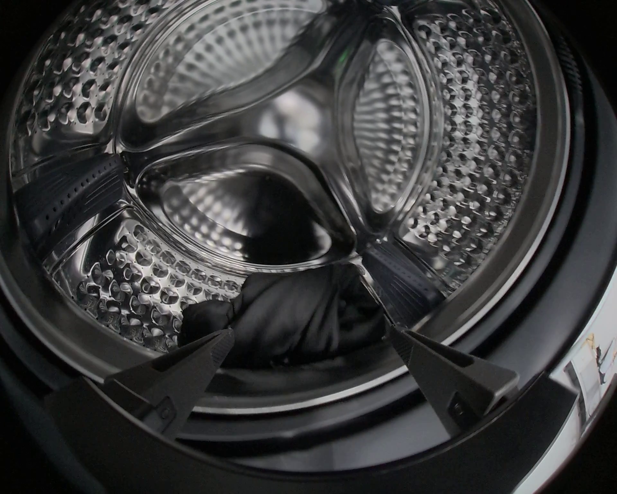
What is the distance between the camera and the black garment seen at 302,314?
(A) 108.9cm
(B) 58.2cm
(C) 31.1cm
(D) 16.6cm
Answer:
(D)
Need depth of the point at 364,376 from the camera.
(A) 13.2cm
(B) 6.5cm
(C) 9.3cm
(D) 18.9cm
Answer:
(C)
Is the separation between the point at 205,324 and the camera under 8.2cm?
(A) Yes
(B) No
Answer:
(B)
